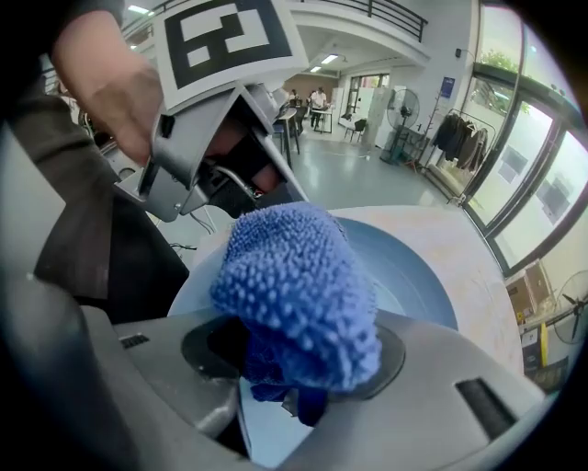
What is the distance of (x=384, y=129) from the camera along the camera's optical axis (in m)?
2.60

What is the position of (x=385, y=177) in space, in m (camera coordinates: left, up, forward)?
(-1.436, 0.859, 1.847)

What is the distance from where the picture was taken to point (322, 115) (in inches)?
148.40

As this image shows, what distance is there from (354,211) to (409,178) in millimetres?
2749

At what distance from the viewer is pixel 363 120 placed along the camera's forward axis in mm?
3181

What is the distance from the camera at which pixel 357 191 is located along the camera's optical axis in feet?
5.05

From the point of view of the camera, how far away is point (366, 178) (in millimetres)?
1769

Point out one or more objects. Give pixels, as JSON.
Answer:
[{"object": "bunched blue cloth", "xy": [299, 289]}]

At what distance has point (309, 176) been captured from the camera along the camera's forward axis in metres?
1.71

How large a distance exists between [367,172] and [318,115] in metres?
3.52

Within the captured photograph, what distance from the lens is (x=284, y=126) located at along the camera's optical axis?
90.7 cm

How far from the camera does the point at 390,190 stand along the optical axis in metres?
1.61

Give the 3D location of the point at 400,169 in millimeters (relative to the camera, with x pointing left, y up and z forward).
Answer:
(-2012, 1177, 2103)
